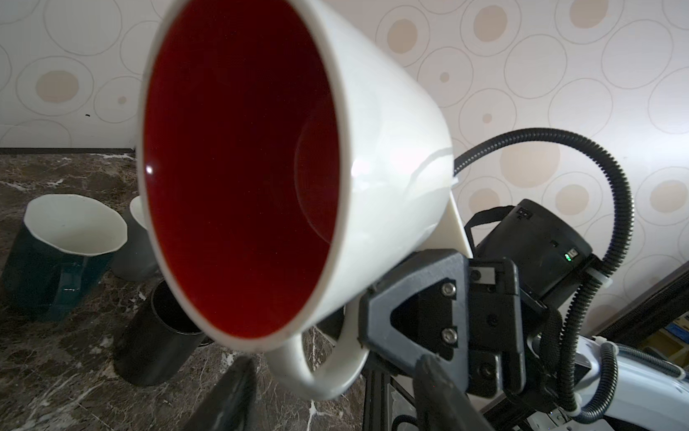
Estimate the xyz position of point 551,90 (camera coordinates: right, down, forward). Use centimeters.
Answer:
(38.4, -21.8, 53.2)

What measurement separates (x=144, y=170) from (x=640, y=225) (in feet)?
2.590

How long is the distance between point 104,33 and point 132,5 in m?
0.063

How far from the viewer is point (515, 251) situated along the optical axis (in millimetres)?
217

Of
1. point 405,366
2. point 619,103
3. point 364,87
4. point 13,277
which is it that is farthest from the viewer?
point 619,103

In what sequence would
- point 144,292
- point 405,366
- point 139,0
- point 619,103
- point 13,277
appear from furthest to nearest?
point 619,103
point 139,0
point 144,292
point 13,277
point 405,366

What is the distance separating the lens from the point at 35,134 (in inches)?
17.37

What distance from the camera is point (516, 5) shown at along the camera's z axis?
512mm

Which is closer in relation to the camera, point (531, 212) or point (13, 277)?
point (531, 212)

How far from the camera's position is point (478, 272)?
16.8 centimetres

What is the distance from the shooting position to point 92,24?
0.407 m

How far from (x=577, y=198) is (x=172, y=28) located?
699 mm

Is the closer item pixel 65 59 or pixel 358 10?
pixel 65 59

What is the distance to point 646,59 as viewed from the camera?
502 millimetres

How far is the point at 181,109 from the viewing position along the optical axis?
0.084 metres

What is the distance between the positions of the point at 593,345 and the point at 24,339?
0.564m

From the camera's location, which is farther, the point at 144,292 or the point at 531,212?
the point at 144,292

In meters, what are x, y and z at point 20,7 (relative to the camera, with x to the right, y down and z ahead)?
(-0.413, -0.248, 0.331)

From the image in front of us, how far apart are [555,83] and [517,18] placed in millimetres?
132

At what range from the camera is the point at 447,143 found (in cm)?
10.7

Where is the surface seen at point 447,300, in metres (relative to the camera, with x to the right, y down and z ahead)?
(0.053, 0.041, 0.148)

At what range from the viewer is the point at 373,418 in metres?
0.549
